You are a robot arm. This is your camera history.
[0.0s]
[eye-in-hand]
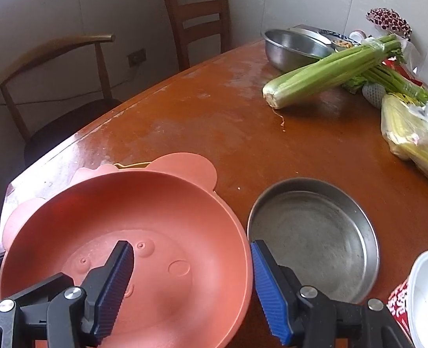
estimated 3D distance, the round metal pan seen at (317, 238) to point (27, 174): 338 millimeters
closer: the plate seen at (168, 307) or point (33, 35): The plate seen at (168, 307)
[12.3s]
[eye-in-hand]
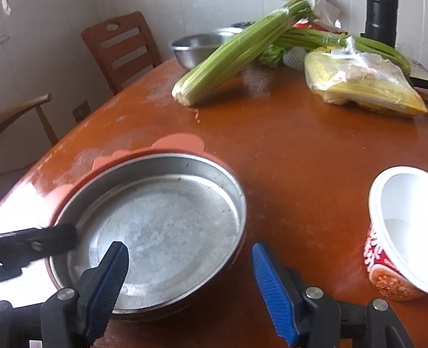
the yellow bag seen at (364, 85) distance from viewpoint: 290 millimeters
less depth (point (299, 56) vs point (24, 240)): Point (24, 240)
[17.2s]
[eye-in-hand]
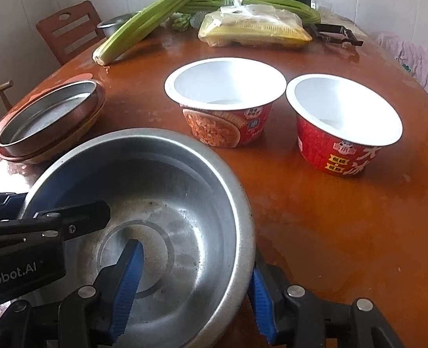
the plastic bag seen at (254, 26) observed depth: 380 millimeters
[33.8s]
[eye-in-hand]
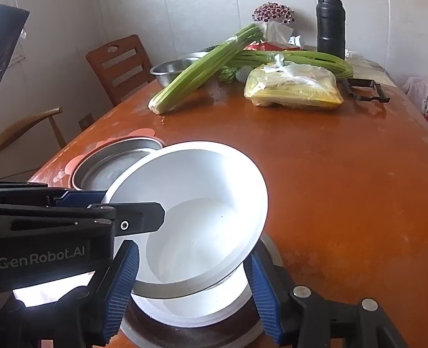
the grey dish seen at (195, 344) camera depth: 150 millimeters
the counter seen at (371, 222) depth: 247 millimeters
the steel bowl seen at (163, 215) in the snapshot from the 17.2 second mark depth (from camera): 155 millimeters
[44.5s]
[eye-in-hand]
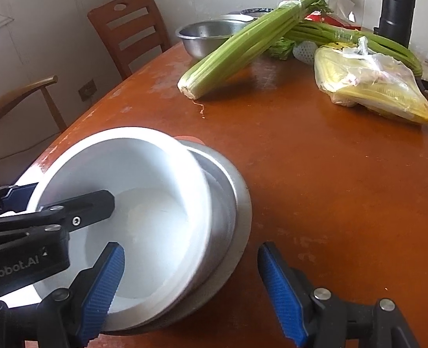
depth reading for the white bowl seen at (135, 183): 151 millimeters
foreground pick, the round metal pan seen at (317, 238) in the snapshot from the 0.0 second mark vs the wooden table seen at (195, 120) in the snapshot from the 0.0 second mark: The round metal pan
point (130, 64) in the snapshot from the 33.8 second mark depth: 1201 millimeters
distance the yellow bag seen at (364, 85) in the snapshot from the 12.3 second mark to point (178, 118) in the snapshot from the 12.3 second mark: 283 millimeters
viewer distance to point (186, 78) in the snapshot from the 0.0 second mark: 397 millimeters
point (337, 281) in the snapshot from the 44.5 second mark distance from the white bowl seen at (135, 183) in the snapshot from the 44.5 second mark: 172 millimeters
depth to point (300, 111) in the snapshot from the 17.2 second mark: 167 millimeters
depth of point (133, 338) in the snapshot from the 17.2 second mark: 105 millimeters
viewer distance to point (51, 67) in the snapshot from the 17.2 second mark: 1070 millimeters
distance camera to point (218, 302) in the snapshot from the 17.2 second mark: 88 millimeters
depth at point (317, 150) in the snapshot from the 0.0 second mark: 302 millimeters
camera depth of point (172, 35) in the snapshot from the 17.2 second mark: 513 millimeters
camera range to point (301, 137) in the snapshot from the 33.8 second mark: 400 millimeters
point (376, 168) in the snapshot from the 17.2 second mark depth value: 197 millimeters
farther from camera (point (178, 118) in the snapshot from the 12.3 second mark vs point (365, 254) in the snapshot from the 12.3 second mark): Point (178, 118) in the snapshot from the 12.3 second mark
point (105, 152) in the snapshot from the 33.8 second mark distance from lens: 363 millimeters
